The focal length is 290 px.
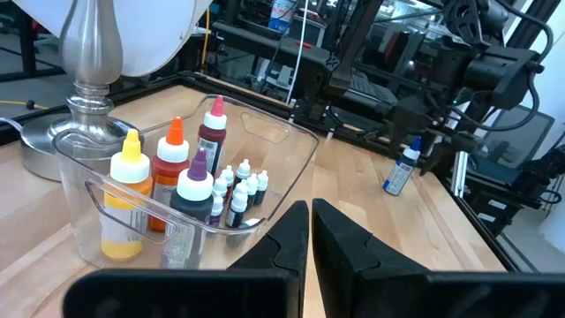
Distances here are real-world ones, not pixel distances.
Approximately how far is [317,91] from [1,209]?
607 millimetres

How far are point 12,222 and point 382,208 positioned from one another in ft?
1.60

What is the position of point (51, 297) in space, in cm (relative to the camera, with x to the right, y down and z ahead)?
(-17.8, 10.3, 21.6)

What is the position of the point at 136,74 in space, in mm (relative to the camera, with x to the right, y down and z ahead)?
(-175, -103, 334)

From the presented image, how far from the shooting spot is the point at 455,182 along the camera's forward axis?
696 millimetres

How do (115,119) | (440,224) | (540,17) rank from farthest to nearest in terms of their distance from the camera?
1. (540,17)
2. (440,224)
3. (115,119)

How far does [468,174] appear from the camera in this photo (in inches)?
30.65

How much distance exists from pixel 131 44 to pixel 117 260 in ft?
0.76

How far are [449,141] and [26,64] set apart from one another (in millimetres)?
2274

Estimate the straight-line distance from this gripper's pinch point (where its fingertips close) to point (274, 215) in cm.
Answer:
27.3

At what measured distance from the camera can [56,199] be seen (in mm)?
298

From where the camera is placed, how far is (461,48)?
0.43 meters

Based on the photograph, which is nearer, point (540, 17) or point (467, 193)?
point (540, 17)

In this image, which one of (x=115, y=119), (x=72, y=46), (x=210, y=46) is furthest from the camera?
(x=210, y=46)

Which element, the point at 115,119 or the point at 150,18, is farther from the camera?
the point at 115,119

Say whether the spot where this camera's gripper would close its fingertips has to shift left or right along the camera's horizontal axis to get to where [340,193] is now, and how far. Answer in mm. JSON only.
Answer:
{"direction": "right", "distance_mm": 88}

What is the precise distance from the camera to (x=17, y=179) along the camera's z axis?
304mm

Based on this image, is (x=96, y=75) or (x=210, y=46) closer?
(x=96, y=75)

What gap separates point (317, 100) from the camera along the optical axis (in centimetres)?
72.4

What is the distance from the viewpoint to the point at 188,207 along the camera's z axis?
218 mm

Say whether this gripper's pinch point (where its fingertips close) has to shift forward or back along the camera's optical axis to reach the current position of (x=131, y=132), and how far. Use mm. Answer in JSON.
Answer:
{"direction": "forward", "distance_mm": 102}

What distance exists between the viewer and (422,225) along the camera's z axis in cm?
49.6

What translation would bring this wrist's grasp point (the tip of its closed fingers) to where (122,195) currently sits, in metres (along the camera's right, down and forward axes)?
(-0.121, 0.004, 0.085)

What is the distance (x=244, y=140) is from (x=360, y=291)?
1.745 feet

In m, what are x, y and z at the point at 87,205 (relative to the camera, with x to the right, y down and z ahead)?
(-0.148, 0.032, 0.213)

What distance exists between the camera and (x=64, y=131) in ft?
1.05

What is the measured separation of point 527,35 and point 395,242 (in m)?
0.57
